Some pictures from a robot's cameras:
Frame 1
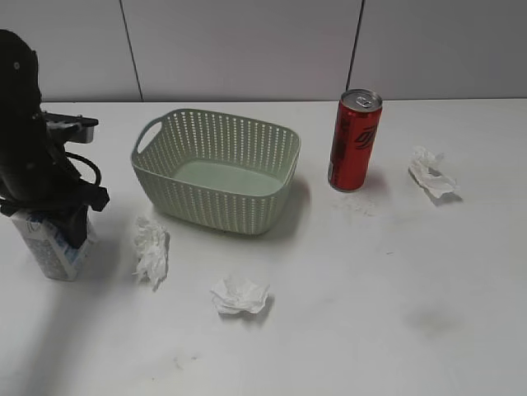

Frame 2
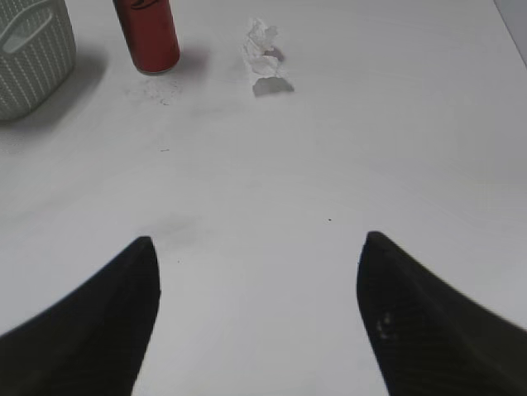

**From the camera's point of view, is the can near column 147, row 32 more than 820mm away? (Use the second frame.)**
no

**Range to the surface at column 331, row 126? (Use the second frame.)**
382mm

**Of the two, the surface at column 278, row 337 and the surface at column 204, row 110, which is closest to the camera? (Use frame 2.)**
the surface at column 278, row 337

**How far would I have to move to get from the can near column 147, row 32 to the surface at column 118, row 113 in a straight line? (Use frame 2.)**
84mm

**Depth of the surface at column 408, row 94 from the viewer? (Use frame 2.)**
399mm

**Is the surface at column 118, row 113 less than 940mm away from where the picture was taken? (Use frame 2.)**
yes

